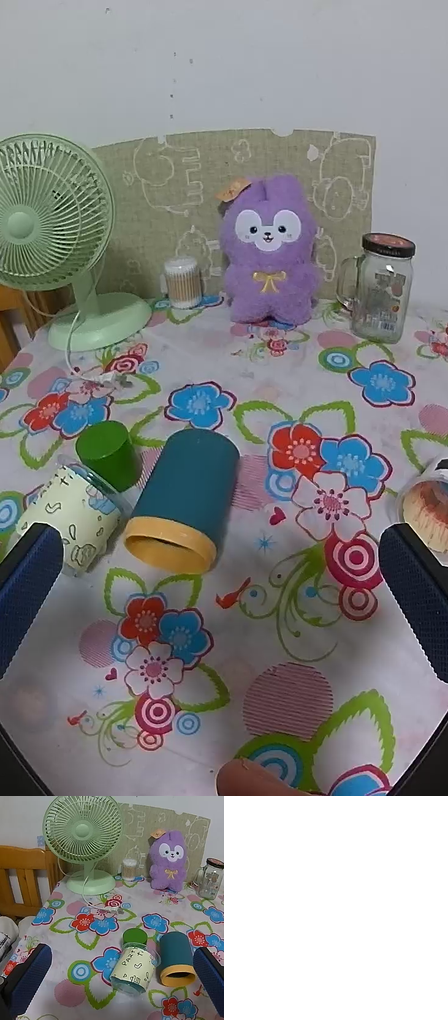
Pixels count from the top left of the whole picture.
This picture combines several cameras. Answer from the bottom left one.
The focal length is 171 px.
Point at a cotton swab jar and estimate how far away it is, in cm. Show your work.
Position in the image: (128, 869)
Edge pixels: (126, 880), (130, 859)
Apparent size = √((130 - 126)² + (880 - 859)²) = 21 px
True size ≈ 8.4 cm
Distance = focal length × true size / apparent size = 171 × 8.4 / 21 = 68.4 cm
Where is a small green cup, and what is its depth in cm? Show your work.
Position in the image: (134, 936)
Edge pixels: (122, 935), (147, 936)
Apparent size = √((147 - 122)² + (936 - 935)²) = 25 px
True size ≈ 5.0 cm
Distance = focal length × true size / apparent size = 171 × 5.0 / 25 = 34.2 cm
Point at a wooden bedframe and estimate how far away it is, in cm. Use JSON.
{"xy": [9, 875], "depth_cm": 67.5}
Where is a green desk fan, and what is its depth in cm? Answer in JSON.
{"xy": [83, 842], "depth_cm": 41.2}
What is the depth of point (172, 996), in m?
0.258
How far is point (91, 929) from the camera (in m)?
0.403
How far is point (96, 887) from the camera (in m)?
0.550
